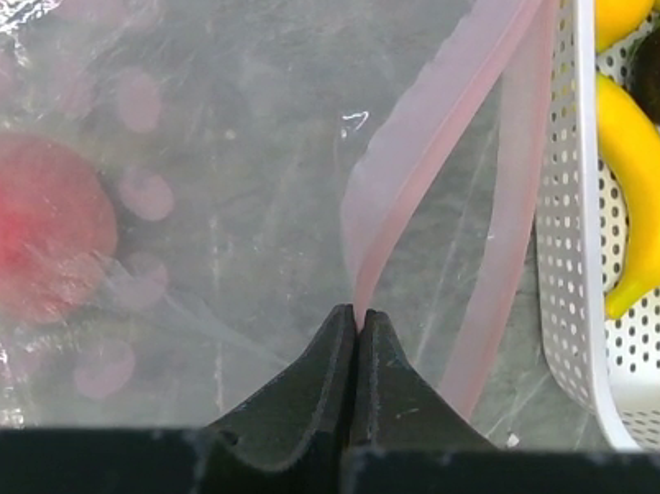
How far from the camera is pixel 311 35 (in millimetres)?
348

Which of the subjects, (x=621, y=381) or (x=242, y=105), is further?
(x=621, y=381)

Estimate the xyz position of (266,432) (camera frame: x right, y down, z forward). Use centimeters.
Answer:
(-0.8, 2.2, 7.9)

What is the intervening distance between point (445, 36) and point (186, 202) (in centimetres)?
17.4

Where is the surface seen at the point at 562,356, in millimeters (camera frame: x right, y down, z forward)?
(130, 61, 348)

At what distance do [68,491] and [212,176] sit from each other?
312 mm

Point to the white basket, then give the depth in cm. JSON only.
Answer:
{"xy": [567, 327], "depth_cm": 33.3}

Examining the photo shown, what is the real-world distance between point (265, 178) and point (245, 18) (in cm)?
8.3

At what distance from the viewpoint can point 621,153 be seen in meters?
0.360

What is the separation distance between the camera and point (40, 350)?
31.9 cm

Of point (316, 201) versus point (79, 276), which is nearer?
point (79, 276)

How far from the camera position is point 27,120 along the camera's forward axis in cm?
31.6

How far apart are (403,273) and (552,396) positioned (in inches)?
5.04

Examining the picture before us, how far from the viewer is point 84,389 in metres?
0.325

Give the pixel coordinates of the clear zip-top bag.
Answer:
(229,63)

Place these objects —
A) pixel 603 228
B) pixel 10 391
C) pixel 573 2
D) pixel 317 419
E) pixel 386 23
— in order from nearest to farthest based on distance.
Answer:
pixel 317 419 → pixel 573 2 → pixel 10 391 → pixel 386 23 → pixel 603 228

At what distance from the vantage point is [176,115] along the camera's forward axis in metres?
0.332

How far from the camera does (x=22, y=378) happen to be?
0.318m

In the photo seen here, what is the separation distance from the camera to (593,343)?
0.298 m
